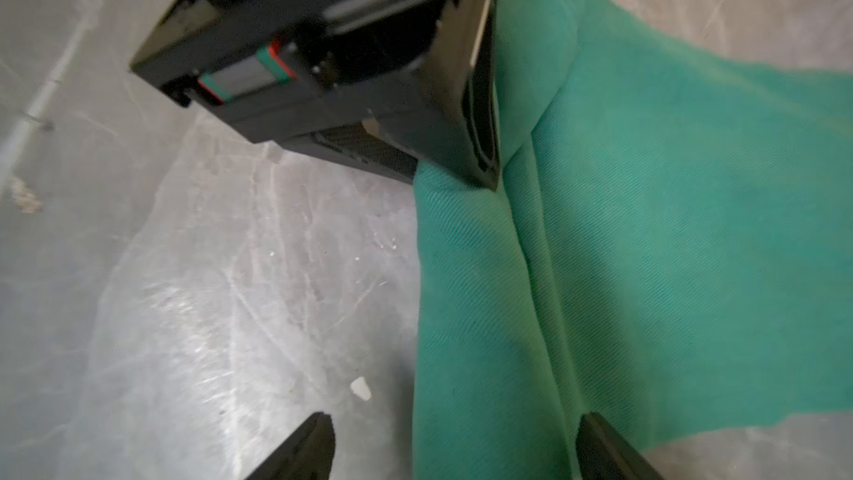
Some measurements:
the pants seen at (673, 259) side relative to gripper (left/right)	right
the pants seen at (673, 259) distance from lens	6.5 inches
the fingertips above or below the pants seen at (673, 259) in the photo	below
